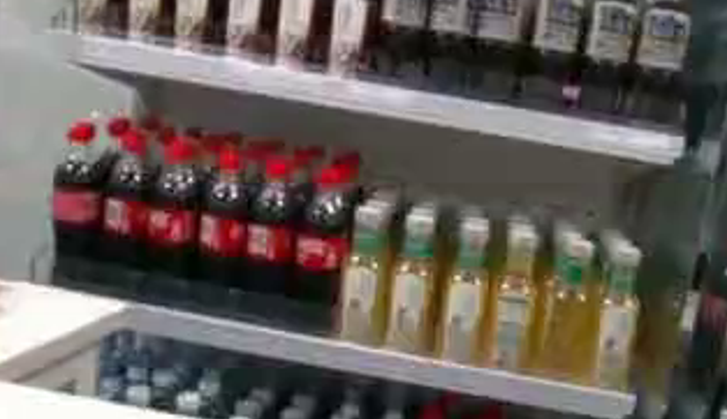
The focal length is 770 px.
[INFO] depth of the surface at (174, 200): 110.1 centimeters
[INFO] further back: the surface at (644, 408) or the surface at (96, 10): the surface at (96, 10)
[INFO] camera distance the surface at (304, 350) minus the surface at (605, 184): -25.4 centimeters
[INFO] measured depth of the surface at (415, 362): 103.9 centimeters
